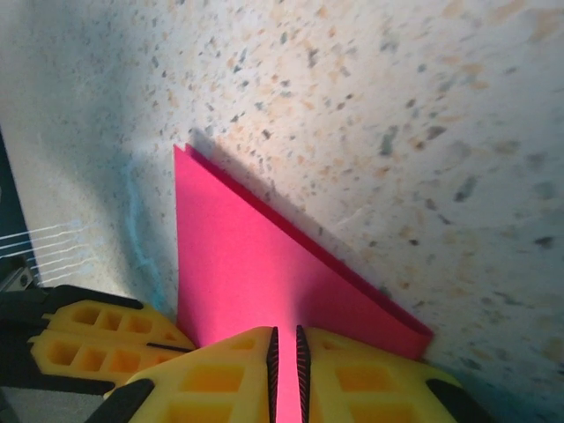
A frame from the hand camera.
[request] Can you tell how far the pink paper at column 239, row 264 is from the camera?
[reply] 11.3cm
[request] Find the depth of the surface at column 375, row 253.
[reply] 7.3cm
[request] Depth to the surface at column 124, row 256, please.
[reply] 20.9cm
